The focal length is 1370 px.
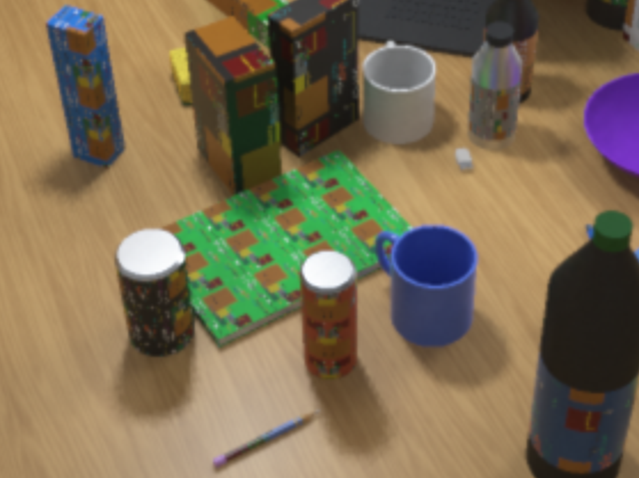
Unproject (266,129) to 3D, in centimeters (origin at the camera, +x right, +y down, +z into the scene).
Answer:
(-5.6, -11.9, 147.4)

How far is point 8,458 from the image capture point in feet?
4.24

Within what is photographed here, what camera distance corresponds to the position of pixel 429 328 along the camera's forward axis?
1347 millimetres

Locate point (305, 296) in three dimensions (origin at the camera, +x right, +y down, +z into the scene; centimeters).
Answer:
(-1.2, 5.2, 126.5)

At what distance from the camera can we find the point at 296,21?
1443 millimetres

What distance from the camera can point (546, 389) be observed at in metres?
1.17

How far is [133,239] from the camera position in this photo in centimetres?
131.4

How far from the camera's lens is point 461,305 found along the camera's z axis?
4.382 feet

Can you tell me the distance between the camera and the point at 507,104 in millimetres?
1517

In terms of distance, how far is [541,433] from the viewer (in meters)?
1.21

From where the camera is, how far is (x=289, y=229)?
4.817 feet

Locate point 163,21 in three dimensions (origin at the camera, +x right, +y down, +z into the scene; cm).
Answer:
(-19.9, -27.9, 174.9)
